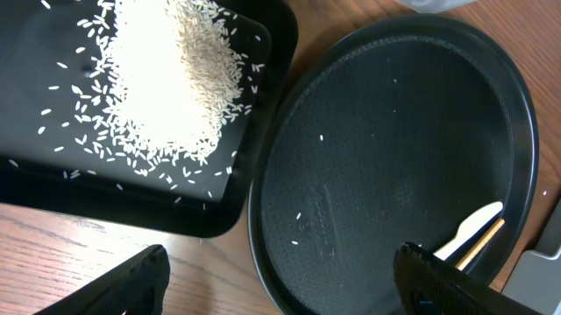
Seen from the wrist camera, the black tray at pixel (203, 215) is offset from the fingertips by 68mm left.
Ignoring sideways offset, the black tray at pixel (203, 215) is ahead of the fingertips along the approach axis by 129mm.
